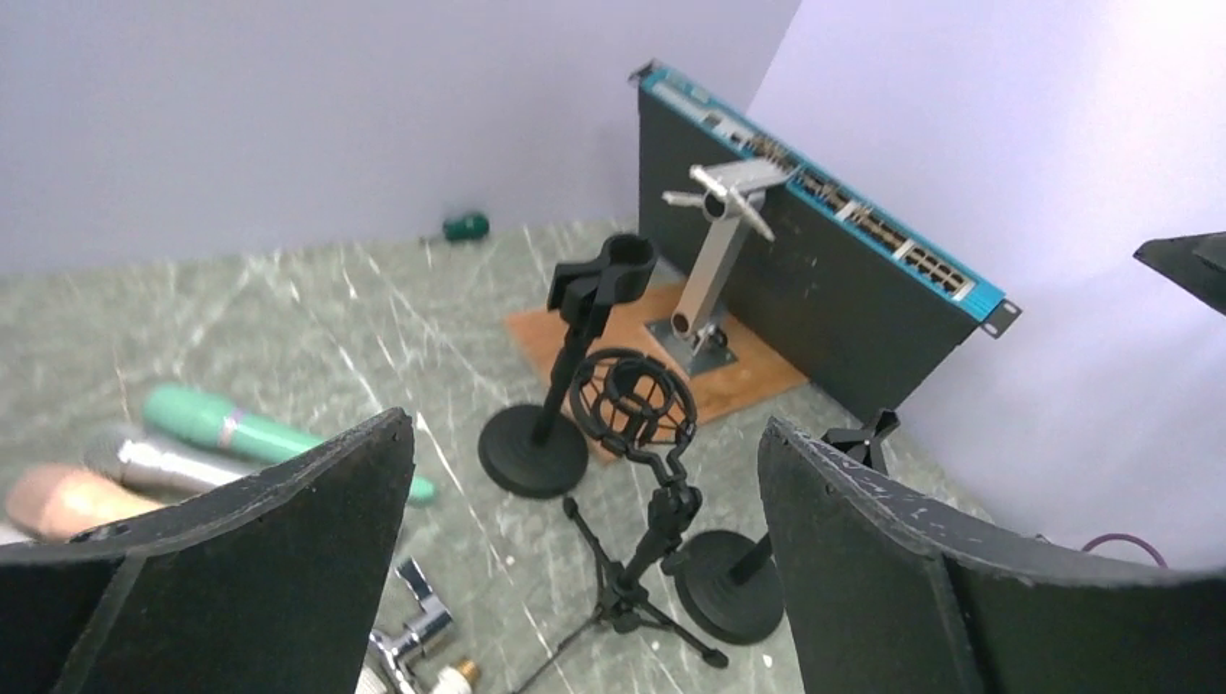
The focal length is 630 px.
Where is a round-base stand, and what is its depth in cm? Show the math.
Location: (534, 470)
Edges: (483, 429), (582, 476)
Size in pixels = √((582 - 483)² + (476 - 429)²) = 110 px
Physical size ≈ 10.7 cm
Distance = focal length × physical size / size in pixels = 630 × 10.7 / 110 = 61.3 cm
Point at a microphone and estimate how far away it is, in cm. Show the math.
Location: (129, 456)
Edges: (159, 488), (175, 443)
Size in pixels = √((175 - 159)² + (488 - 443)²) = 48 px
Physical size ≈ 3.4 cm
Distance = focal length × physical size / size in pixels = 630 × 3.4 / 48 = 44.6 cm
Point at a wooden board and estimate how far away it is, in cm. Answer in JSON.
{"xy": [746, 382], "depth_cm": 79.7}
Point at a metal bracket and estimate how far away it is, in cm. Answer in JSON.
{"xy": [402, 649], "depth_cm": 44.0}
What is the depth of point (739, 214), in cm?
60.5
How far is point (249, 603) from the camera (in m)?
0.082
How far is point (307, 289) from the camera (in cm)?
68.0
